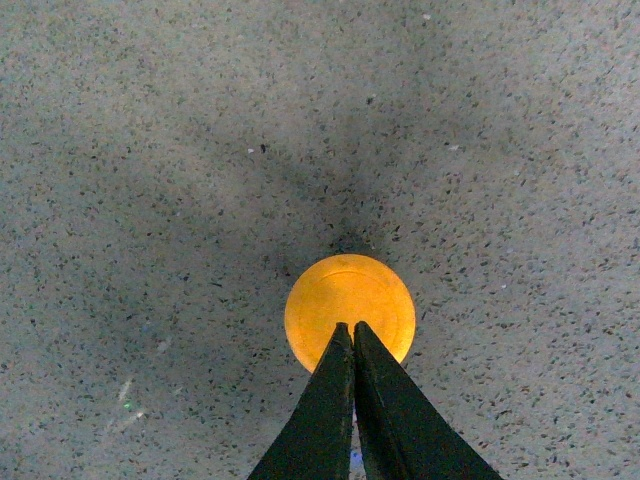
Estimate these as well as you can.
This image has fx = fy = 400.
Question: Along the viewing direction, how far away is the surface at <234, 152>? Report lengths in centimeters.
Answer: 19.3

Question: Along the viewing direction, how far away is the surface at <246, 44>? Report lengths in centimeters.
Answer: 19.8

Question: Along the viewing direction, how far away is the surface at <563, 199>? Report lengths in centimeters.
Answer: 17.5

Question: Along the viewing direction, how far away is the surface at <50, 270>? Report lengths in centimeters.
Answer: 19.8

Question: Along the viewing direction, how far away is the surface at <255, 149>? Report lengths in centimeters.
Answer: 19.2

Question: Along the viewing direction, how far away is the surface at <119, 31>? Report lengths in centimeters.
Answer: 20.6

